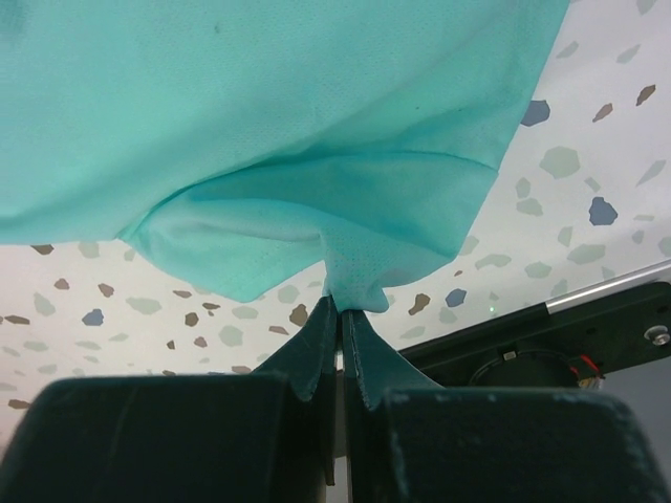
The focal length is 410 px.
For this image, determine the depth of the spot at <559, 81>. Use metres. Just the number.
0.17
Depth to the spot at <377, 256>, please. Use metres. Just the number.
0.16
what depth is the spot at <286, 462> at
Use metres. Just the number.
0.04
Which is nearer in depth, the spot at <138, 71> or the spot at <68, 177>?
spot at <138, 71>
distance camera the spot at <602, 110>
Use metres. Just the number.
0.17
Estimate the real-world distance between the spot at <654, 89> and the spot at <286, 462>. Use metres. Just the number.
0.21
